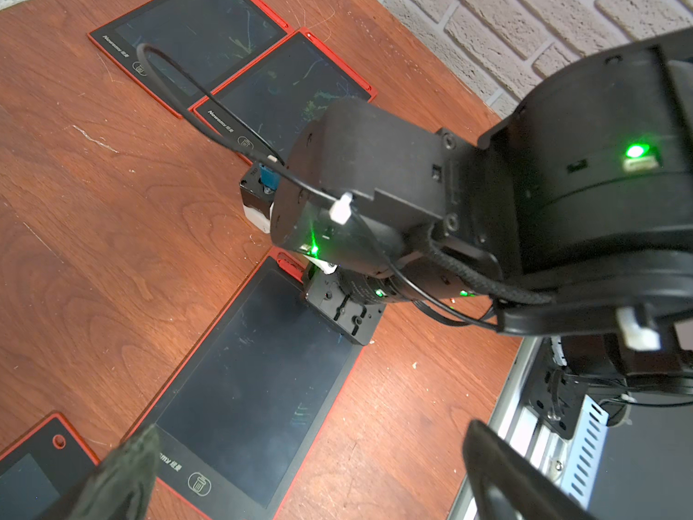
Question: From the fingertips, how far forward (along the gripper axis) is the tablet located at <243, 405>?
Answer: Around 13.7 cm forward.

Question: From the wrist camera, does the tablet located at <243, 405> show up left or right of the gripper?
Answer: For the tablet located at <243, 405>, it's left.

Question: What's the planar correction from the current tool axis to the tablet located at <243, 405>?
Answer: Move 6.7 cm left and 16.0 cm down.

